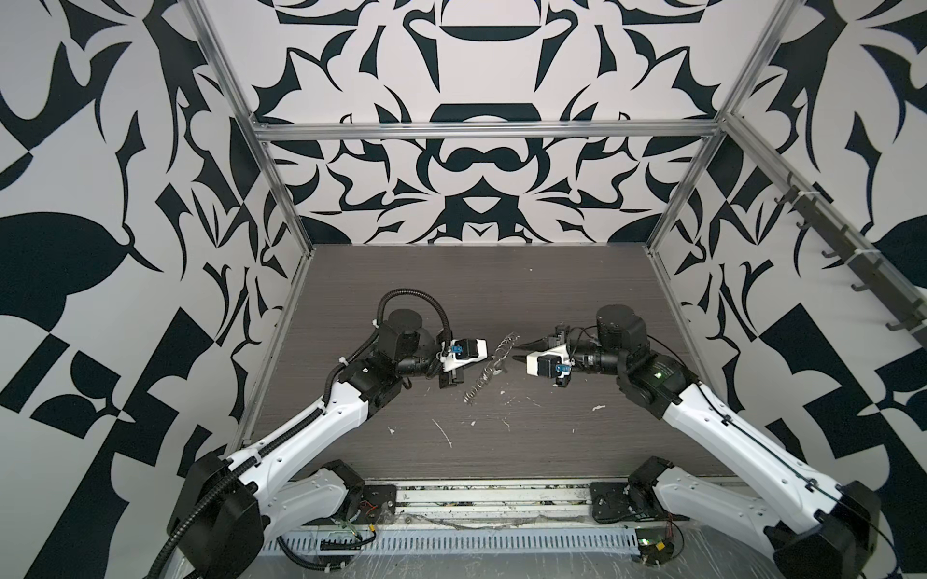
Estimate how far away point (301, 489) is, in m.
0.574
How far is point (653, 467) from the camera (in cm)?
68.0
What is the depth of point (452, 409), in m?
0.877
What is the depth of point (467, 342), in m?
0.587
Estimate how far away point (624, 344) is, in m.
0.553
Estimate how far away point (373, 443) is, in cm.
83.5
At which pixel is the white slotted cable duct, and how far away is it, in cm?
(456, 541), 71.7 cm
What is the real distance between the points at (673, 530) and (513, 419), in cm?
36.7
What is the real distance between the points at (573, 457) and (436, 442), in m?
0.310
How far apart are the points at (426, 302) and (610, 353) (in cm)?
31.0
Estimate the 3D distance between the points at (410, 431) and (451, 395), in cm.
12.7
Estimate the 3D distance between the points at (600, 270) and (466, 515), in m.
0.810
